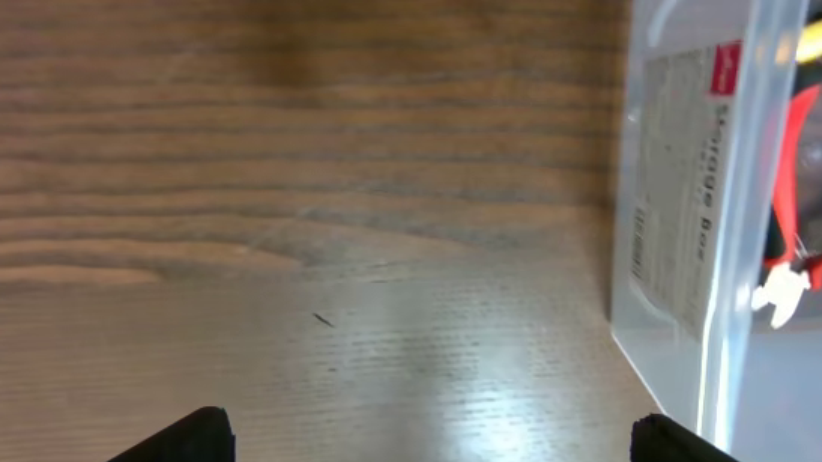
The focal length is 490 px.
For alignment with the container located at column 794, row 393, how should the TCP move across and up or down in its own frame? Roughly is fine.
183 mm right, 94 mm down
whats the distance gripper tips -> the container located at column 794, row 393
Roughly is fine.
239 mm
